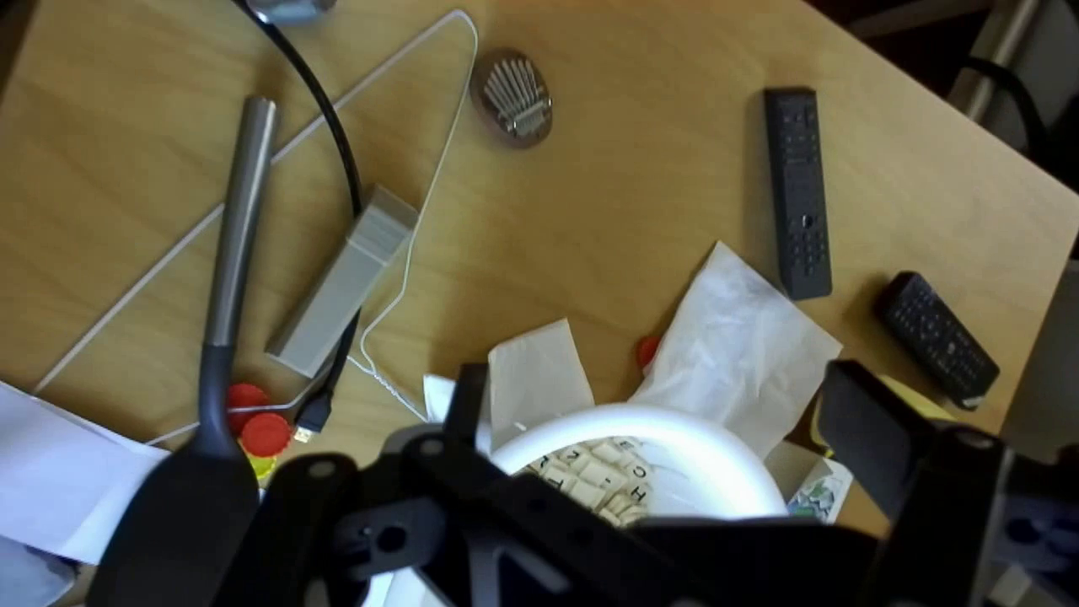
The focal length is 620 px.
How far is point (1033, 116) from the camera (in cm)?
107.4
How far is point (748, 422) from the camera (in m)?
0.528
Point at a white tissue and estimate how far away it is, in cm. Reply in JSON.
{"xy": [743, 355], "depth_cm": 53.3}
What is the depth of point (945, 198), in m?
0.598
